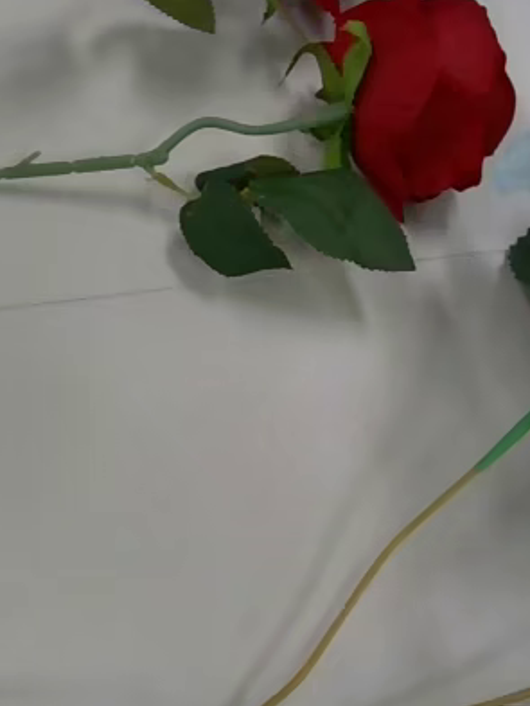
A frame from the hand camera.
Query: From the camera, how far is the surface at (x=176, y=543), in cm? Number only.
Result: 27.4
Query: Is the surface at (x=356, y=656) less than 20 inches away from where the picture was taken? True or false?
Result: true
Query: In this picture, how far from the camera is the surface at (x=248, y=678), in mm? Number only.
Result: 261
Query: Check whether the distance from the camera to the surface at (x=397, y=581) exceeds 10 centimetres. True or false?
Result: true
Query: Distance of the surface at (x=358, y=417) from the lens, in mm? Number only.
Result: 296
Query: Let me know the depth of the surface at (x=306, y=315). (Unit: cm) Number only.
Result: 30.8
